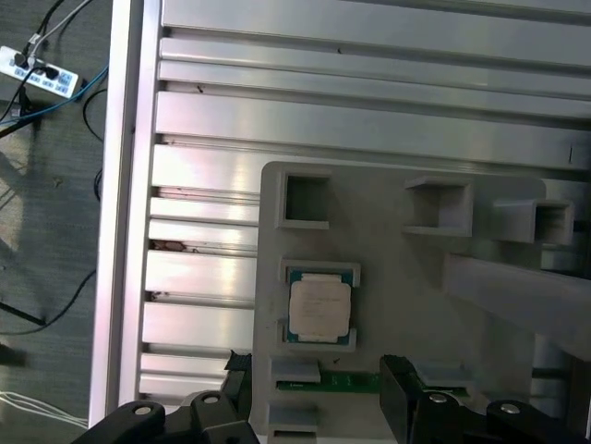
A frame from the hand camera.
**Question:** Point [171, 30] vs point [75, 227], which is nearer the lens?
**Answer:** Point [171, 30].

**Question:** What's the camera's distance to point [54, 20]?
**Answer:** About 1.069 m.

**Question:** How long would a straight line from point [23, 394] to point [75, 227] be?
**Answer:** About 0.548 m.

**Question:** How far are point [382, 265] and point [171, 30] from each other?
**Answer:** About 0.238 m.

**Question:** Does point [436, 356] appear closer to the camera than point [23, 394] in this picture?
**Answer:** Yes.

